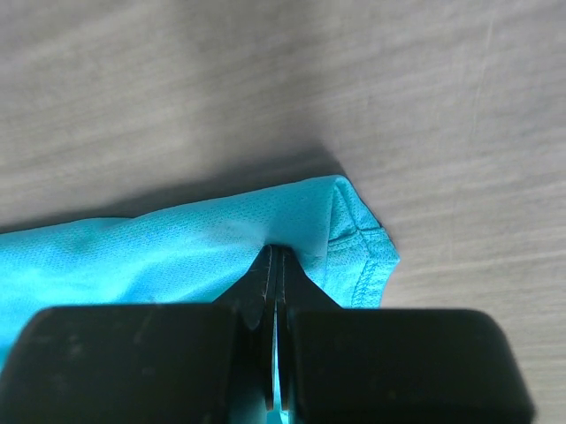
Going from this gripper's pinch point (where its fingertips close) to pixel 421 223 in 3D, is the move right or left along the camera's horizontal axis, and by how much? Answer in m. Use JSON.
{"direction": "right", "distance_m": 0.058}

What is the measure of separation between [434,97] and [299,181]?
54 millimetres

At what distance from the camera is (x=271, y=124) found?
0.118 metres

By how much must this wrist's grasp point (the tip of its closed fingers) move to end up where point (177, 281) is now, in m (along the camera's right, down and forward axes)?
(-0.045, 0.013, 0.004)

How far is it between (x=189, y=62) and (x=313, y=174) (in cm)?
5.6

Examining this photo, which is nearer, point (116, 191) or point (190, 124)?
point (190, 124)

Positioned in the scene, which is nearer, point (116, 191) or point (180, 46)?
point (180, 46)

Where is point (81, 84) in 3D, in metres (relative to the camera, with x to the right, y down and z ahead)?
(-0.068, -0.043, 0.115)

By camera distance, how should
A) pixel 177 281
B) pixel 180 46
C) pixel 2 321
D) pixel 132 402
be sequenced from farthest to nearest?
1. pixel 2 321
2. pixel 177 281
3. pixel 180 46
4. pixel 132 402

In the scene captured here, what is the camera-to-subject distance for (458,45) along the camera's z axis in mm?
98

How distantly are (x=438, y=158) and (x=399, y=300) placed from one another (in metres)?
0.080

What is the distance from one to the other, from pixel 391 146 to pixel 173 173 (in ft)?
0.268

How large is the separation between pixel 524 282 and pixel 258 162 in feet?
0.427

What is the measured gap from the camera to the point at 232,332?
0.128 ft

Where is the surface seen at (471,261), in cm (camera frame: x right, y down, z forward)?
(8.1, 2.2, 14.9)

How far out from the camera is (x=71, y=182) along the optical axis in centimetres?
14.1

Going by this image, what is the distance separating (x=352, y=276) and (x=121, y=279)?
0.337ft

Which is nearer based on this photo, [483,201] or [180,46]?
[180,46]

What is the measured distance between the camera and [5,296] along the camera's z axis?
17.1cm

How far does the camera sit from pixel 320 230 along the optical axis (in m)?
0.130

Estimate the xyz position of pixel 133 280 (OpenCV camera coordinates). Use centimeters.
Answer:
(-6.9, 3.1, 15.7)

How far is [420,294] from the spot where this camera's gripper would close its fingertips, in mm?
73

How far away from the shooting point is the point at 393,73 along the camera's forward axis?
105mm

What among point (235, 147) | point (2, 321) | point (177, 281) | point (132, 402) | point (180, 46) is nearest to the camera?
point (132, 402)

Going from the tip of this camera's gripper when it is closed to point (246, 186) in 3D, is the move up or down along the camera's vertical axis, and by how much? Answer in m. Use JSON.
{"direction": "up", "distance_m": 0.028}

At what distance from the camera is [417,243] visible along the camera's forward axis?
0.146 meters

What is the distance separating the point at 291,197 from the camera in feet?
0.414
